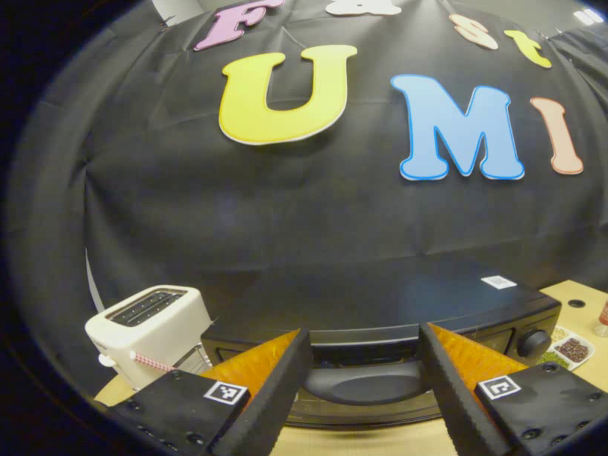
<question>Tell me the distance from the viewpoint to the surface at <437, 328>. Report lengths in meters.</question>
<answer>0.122 meters</answer>
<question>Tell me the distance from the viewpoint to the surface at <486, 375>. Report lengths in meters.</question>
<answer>0.059 meters</answer>
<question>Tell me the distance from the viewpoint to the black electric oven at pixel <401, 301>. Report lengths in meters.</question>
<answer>0.223 meters</answer>
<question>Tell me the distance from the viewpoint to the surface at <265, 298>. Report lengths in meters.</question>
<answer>0.277 meters</answer>
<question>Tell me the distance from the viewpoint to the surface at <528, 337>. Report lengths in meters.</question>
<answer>0.128 meters</answer>
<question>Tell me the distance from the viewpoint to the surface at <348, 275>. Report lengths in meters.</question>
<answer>0.344 meters</answer>
